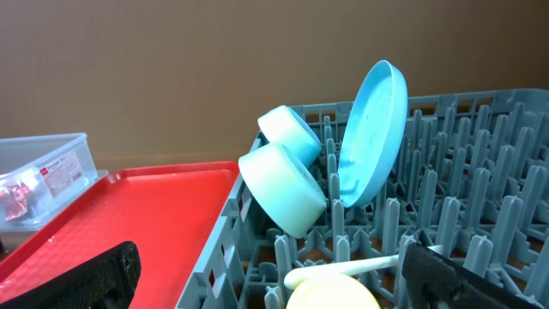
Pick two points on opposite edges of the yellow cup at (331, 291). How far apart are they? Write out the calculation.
Physical span ≈ 4.6 cm
Edges: (294, 291), (369, 291)
Apparent span = 369 - 294 = 75 px
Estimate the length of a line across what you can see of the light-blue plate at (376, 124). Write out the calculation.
Physical span ≈ 15.9 cm
Edges: (353, 205), (393, 66)
Apparent span = sqrt((393 - 353)^2 + (205 - 66)^2) = 145 px
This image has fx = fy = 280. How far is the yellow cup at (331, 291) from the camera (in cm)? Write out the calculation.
Depth = focal length * physical span / apparent span = 280 * 4.6 / 75 = 17.2 cm
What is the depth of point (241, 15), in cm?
52.6
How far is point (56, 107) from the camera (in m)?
0.671
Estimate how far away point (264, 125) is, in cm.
43.1
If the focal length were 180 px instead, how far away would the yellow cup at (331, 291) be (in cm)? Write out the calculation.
Depth = focal length * physical span / apparent span = 180 * 4.6 / 75 = 11.0 cm
